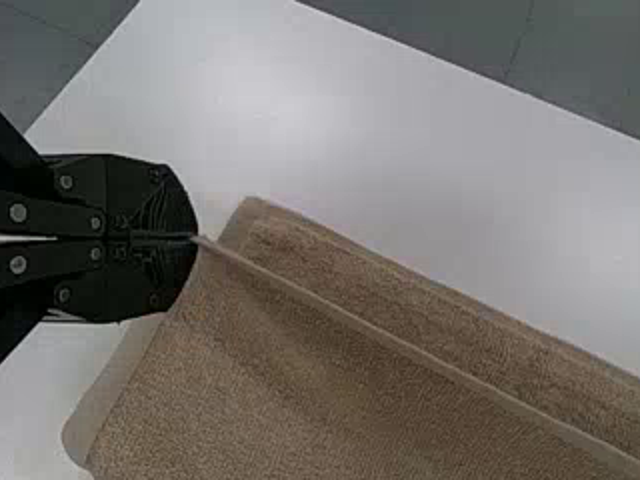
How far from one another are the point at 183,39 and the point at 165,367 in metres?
0.237

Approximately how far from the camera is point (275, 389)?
0.243 m

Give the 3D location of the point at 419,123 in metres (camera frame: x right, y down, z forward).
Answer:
(0.073, -0.086, 0.313)

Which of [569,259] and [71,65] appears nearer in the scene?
[569,259]

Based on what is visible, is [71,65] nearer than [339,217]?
No

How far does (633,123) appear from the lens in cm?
133.8

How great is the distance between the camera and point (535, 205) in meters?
0.294

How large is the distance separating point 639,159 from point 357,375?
268mm

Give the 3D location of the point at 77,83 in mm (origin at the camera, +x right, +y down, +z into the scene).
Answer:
(-169, -110, 308)

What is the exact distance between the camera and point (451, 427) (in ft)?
0.780

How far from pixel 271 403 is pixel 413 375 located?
0.081 meters

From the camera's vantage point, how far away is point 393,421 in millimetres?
239

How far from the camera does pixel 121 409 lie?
0.236 metres

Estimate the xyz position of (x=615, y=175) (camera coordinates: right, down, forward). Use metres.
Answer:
(0.218, -0.048, 0.306)

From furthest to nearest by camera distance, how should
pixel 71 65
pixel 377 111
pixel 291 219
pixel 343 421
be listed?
pixel 71 65 > pixel 377 111 > pixel 291 219 > pixel 343 421

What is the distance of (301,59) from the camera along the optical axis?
32.7cm

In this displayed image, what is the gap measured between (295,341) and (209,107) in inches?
6.87

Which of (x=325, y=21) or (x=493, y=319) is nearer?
(x=493, y=319)

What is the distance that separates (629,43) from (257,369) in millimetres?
1835

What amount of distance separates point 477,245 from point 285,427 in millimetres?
164

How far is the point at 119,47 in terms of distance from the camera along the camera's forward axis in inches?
12.67

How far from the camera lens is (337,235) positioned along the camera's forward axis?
0.279m

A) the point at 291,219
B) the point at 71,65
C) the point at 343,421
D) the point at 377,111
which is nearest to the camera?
the point at 343,421
